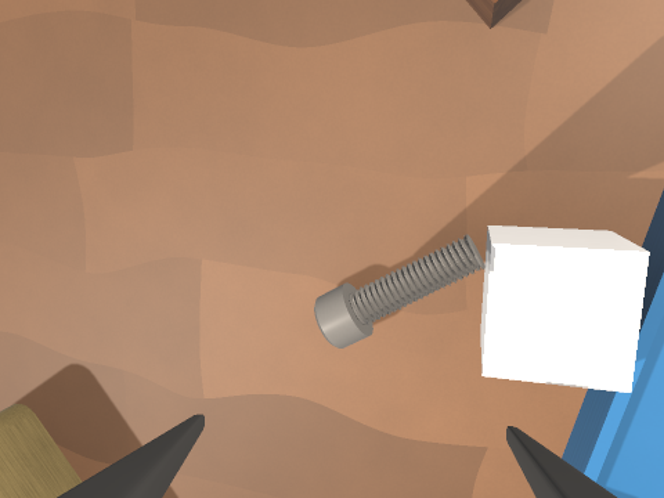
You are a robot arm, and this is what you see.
From the camera's viewpoint, the closer of the bolt at 394,291 and the block at 562,306 is the block.
A string stretched from point 100,222 to the block at 562,306 would measure 16.2 cm.
From the lens, point 119,270 is about 19.2 cm away.
In the real scene, the bolt at 394,291 and point 252,497 are separated by 10.8 cm, point to point.
